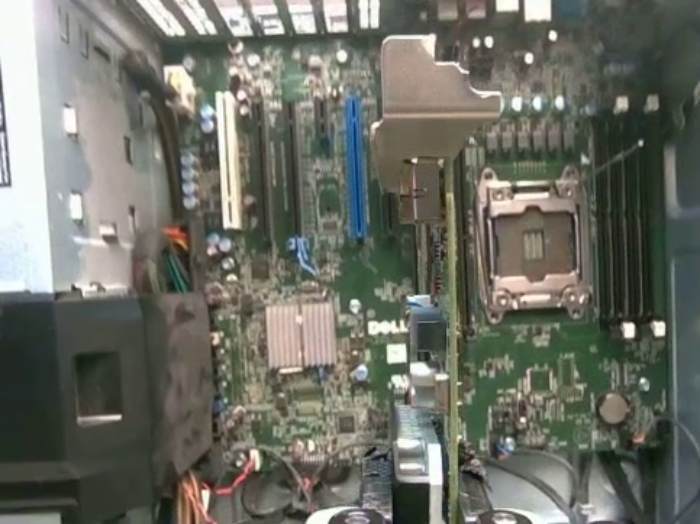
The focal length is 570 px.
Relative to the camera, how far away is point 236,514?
37.9 cm

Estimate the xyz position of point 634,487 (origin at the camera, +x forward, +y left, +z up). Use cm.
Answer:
(39.0, -20.7, -16.4)

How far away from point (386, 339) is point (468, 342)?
57 mm

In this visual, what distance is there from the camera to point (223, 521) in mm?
372

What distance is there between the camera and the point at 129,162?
1.111 feet

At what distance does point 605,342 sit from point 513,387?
71 millimetres

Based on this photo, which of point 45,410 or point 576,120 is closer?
point 45,410

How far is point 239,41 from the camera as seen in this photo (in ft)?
1.311

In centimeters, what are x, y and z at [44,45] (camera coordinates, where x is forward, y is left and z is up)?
(26.0, 13.1, 9.3)

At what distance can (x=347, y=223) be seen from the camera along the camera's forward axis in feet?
1.283

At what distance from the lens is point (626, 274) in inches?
14.92

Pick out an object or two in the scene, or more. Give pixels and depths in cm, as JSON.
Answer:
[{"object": "green board", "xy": [554, 368], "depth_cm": 38.1}]

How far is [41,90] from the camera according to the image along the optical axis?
0.254 metres

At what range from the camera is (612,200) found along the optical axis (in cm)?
38.1

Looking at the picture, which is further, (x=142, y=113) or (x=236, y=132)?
(x=236, y=132)

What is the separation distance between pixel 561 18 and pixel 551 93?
49 millimetres

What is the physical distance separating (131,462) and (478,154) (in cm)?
28.0
